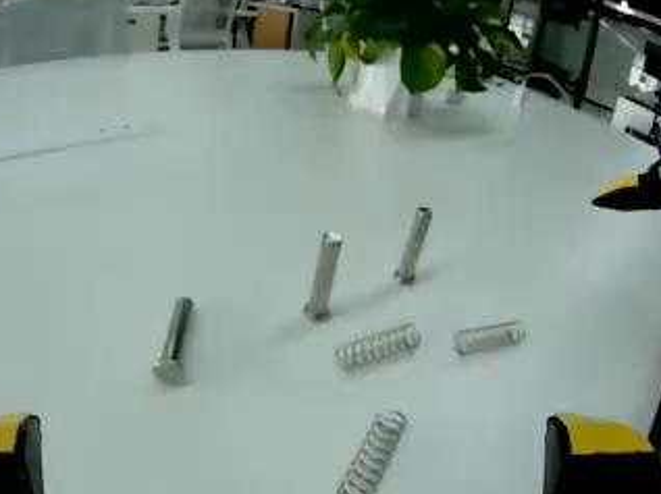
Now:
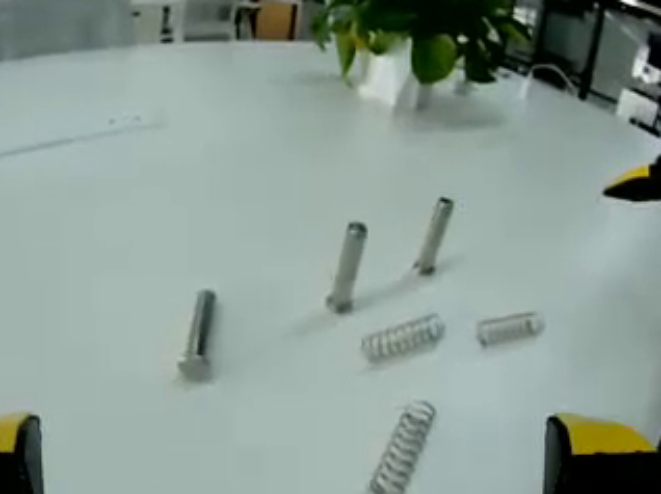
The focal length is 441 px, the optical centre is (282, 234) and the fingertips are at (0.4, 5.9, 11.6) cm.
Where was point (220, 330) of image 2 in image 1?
[196, 336]
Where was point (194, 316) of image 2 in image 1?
[171, 322]
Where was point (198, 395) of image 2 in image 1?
[176, 399]
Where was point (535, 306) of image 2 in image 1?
[516, 315]
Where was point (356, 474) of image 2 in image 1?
[326, 481]
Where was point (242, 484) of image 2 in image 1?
[213, 488]
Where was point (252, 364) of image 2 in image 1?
[230, 370]
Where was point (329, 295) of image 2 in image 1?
[306, 303]
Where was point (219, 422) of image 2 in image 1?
[197, 426]
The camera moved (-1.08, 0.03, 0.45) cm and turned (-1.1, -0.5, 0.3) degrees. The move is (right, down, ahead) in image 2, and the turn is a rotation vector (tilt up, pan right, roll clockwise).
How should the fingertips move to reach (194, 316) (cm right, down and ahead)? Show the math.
Match in image 1: (171, 322)
Lens distortion: too large to triangulate
Estimated depth ~ 24.1 cm
Right of the camera = (x - centre x) * depth / focal length = (194 - 282) * 24.1 / 441 = -4.8 cm
Down from the camera = (y - centre y) * depth / focal length = (316 - 234) * 24.1 / 441 = 4.5 cm
Offset = (right, down, depth) - fingertips = (-4.8, 4.5, 24.1) - (0.4, 5.9, 11.6) = (-5.2, -1.4, 12.5) cm
Would closing now pinch that exact spot? no
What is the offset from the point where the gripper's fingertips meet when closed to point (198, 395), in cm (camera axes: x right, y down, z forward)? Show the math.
Match in image 1: (176, 399)
Lens distortion: too large to triangulate
Estimated depth ~ 20.4 cm
Right of the camera ~ -4.1 cm
Down from the camera ~ 7.9 cm
Offset = (right, down, depth) - fingertips = (-4.1, 7.9, 20.4) - (0.4, 5.9, 11.6) = (-4.5, 2.0, 8.8) cm
Would closing now pinch that exact spot? no
